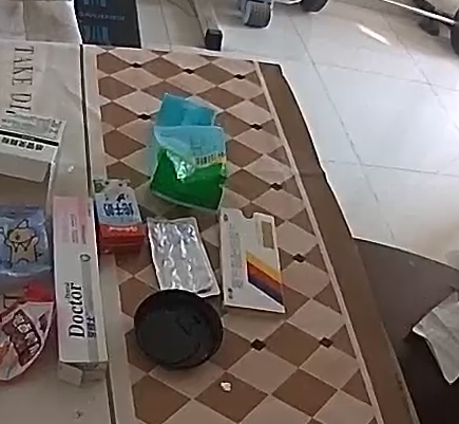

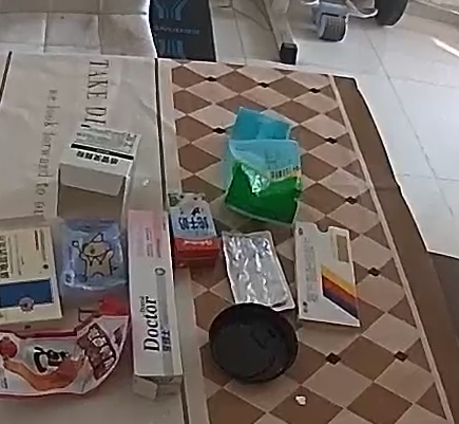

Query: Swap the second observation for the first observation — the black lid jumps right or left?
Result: left
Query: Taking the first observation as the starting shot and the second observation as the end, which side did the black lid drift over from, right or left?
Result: left
